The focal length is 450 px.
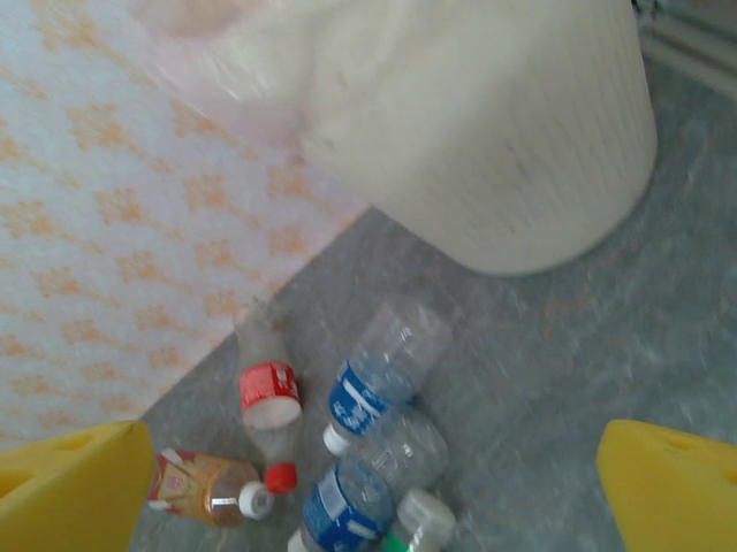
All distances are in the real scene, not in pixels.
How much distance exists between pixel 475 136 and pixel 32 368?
700 millimetres

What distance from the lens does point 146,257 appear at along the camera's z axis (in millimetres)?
558

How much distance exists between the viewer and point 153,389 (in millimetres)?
730

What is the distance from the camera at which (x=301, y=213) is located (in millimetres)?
576

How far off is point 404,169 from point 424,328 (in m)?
0.153

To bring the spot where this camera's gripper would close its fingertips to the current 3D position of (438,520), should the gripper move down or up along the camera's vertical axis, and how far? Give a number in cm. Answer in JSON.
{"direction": "down", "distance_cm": 14.3}

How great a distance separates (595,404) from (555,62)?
229mm

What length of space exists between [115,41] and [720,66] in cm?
51.0

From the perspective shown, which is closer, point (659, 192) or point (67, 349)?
point (659, 192)

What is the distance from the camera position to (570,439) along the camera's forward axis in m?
0.318

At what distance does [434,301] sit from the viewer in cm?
44.5

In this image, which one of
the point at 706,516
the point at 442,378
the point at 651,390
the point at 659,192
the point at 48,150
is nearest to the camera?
the point at 706,516

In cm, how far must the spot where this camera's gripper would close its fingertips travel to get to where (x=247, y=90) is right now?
16.8

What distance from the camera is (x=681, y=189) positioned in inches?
13.31

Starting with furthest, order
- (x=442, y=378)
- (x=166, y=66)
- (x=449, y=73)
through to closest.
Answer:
(x=442, y=378) → (x=166, y=66) → (x=449, y=73)

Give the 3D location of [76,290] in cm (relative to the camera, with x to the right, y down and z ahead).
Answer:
(-37.5, 2.3, 56.4)

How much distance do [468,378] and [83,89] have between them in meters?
0.440

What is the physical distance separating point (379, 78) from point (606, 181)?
7.57 inches

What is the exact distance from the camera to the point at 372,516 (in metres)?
0.339

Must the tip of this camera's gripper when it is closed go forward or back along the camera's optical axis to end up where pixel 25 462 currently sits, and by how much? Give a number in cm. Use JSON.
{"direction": "back", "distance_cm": 2.2}

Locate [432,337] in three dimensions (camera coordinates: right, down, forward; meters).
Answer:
(0.049, 0.054, 0.373)

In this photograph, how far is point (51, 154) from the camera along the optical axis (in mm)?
446

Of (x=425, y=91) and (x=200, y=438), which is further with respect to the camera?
(x=200, y=438)

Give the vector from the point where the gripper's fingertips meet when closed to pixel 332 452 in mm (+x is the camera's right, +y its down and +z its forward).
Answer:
(-39, 134, 328)

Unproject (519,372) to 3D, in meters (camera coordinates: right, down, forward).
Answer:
(0.118, 0.080, 0.361)

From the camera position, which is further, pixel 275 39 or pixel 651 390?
pixel 651 390

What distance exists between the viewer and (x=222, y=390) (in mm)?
619
